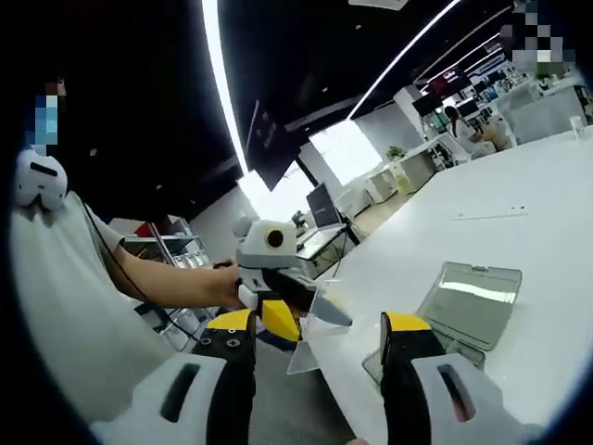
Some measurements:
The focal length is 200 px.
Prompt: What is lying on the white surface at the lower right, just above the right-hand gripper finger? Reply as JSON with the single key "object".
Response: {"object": "clear plastic case"}

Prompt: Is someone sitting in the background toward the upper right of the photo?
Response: Yes, someone is sitting there.

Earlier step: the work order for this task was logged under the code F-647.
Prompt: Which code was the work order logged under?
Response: The work order was logged under the code F-647.

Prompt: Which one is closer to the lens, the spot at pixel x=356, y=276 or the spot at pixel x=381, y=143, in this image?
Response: The spot at pixel x=356, y=276.

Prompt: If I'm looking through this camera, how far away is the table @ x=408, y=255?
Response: Approx. 0.55 m.

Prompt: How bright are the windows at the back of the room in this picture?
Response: They are overexposed and look almost pure white.

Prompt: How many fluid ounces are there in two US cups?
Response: Two US cups equal 16 US fluid ounces.

